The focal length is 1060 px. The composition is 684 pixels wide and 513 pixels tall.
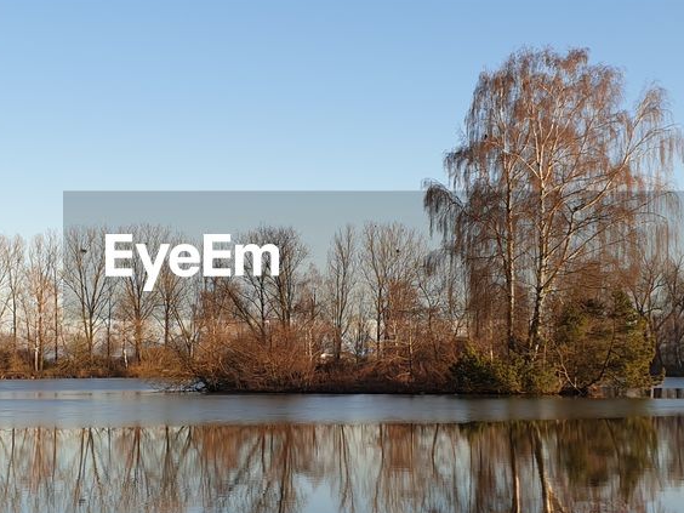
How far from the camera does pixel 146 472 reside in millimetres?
14338

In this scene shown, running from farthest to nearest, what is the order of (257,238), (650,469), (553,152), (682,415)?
(257,238)
(553,152)
(682,415)
(650,469)

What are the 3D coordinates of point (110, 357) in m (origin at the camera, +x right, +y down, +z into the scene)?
(-13.95, 6.08, 63.24)

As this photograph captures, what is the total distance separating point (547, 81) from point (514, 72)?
1085 mm

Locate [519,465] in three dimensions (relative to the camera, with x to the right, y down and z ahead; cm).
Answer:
(238, 281, 1437)

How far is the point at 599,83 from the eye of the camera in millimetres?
31417

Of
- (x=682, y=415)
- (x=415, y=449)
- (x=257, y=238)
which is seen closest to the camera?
(x=415, y=449)

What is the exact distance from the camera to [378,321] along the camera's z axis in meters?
48.3

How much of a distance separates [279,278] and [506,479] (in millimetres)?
44835

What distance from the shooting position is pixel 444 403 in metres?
29.7

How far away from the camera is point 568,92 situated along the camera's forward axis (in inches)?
1228

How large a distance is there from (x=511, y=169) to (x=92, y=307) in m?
41.3

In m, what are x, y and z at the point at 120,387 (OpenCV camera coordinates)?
(-10.01, 5.93, 47.40)

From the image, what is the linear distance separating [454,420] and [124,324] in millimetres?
44256

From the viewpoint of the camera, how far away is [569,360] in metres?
32.0

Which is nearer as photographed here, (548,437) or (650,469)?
(650,469)

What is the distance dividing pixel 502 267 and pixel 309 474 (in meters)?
18.5

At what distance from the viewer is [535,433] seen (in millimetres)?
19223

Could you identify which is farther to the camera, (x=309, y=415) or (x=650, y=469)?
(x=309, y=415)

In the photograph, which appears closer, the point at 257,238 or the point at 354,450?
the point at 354,450

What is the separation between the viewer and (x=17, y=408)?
2934cm

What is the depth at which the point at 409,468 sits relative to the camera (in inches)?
571

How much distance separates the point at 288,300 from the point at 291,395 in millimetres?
18471
